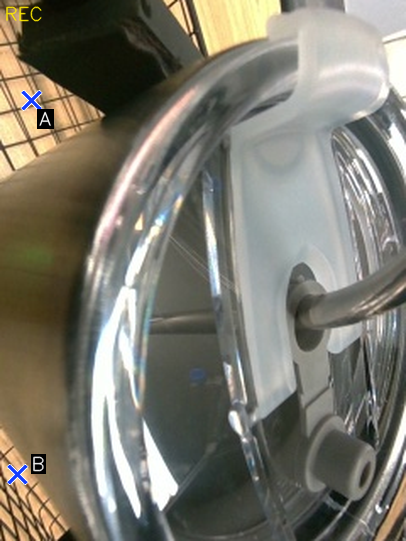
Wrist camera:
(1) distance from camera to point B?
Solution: 6.9 inches
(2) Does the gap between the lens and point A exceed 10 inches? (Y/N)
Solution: N
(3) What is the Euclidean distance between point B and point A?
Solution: 7.1 inches
